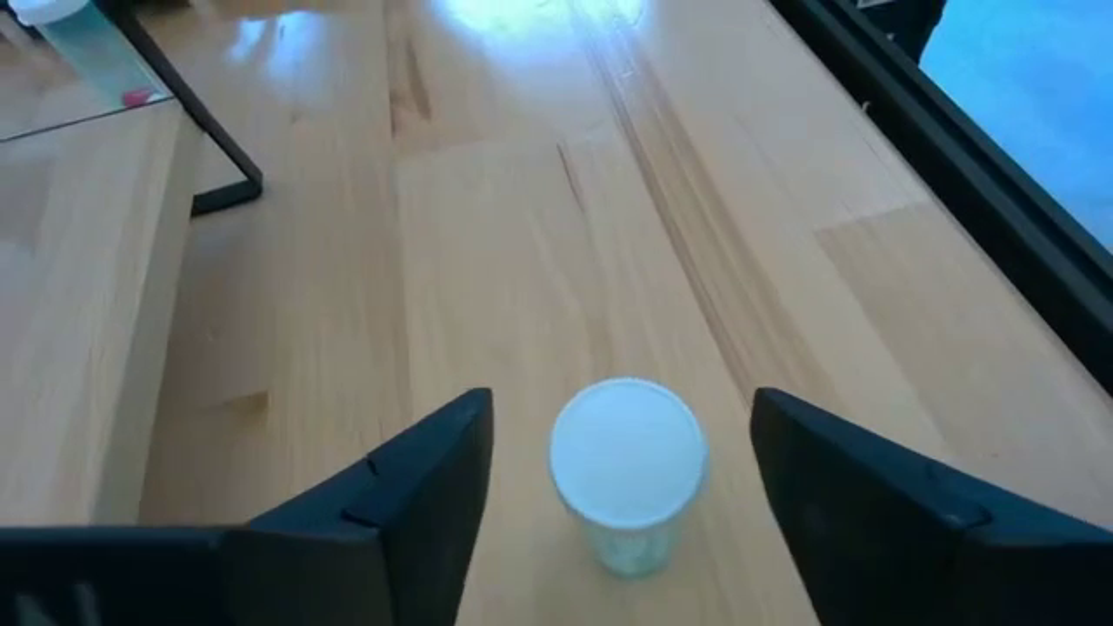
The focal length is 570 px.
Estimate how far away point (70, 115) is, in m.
0.279
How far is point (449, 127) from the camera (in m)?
0.244
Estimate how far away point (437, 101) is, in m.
0.255
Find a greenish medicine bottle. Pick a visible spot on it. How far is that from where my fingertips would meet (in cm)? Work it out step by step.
Where the fingertips would meet: at (613, 416), depth ≈ 11.0 cm
Greenish medicine bottle: at (628, 470), depth ≈ 9.4 cm
Forward = object depth - fingertip depth = 9.4 - 11.0 = -1.6 cm
Right of the fingertips ≈ 0.1 cm
Down from the fingertips ≈ 0.6 cm
Total distance = √(forward² + right² + down²) = √((-1.6)² + 0.1² + 0.6²) = 1.7 cm
